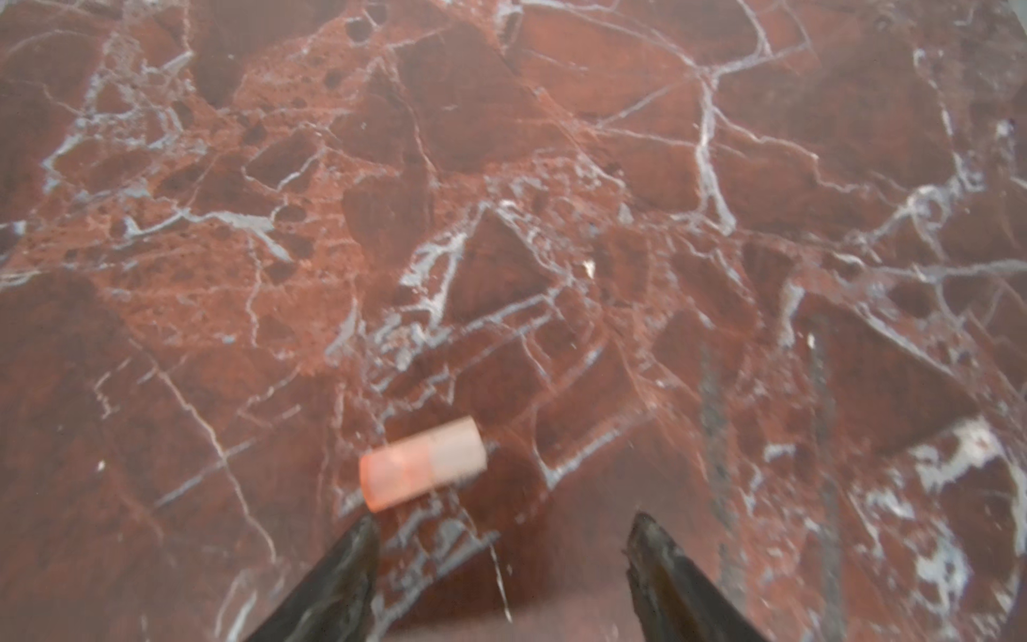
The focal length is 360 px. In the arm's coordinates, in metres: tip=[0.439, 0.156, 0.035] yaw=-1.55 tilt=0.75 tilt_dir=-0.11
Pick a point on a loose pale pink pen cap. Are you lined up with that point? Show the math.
Loose pale pink pen cap: at (423, 464)
Going straight down, the gripper lands at: (486, 510)
Offset right in the picture ≈ -0.021 m
Offset up in the picture ≈ 0.013 m
Picture right, in the arm's axes = (cos(yaw), sin(yaw)) = (cos(-1.55), sin(-1.55)) = (0.021, -1.000)
Picture up, in the arm's axes = (-sin(yaw), cos(yaw)) = (1.000, 0.021)
Move = offset right × picture right + offset up × picture up = -0.021 × (0.021, -1.000) + 0.013 × (1.000, 0.021) = (0.013, 0.021) m
New position = tip + move = (0.439, 0.156) + (0.013, 0.021) = (0.452, 0.177) m
Length of the move = √(0.013² + 0.021²) = 0.025 m
Lined up (within 0.02 m)? 0.025 ≥ 0.02, so no
